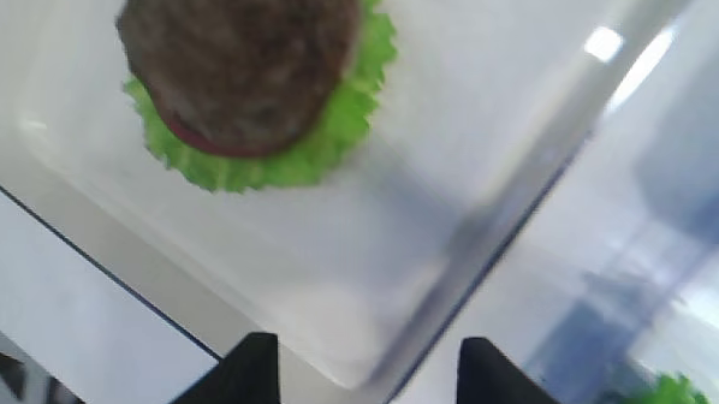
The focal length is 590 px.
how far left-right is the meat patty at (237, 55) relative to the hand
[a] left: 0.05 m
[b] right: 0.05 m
a
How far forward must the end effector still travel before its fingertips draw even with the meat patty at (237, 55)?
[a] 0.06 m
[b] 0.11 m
b
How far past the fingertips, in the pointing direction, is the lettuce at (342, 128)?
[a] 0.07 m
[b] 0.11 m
b
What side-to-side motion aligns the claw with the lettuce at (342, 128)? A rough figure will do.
left: 0.01 m
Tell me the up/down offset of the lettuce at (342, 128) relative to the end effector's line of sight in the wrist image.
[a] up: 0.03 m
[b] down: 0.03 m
a
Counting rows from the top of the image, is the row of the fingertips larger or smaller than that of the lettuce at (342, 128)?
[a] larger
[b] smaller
a
